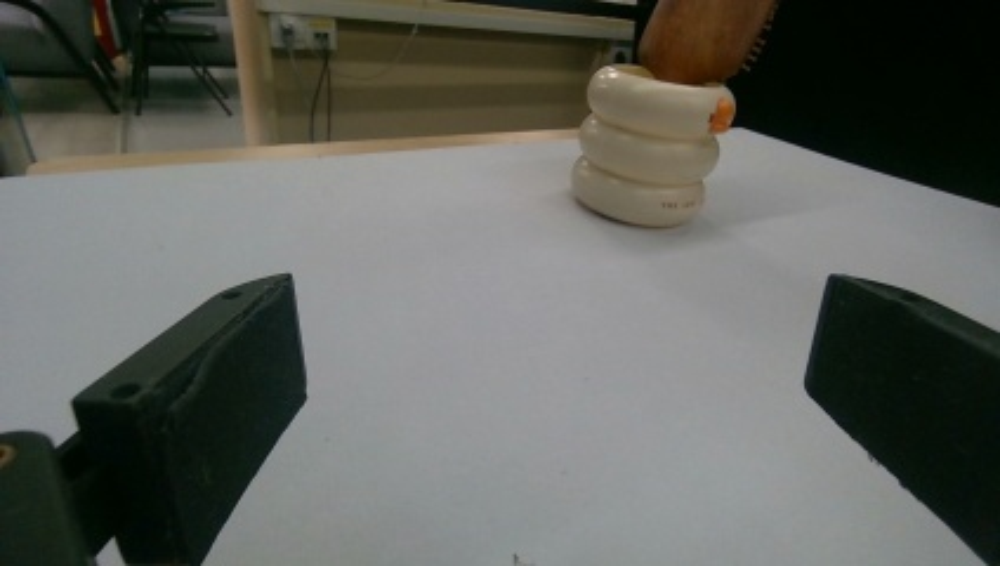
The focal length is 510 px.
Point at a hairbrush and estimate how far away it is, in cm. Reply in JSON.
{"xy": [704, 36], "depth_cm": 34.1}
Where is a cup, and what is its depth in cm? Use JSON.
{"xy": [649, 147], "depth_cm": 34.3}
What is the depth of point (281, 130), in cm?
150.2
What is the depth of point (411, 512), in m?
0.162
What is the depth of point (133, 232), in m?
0.288
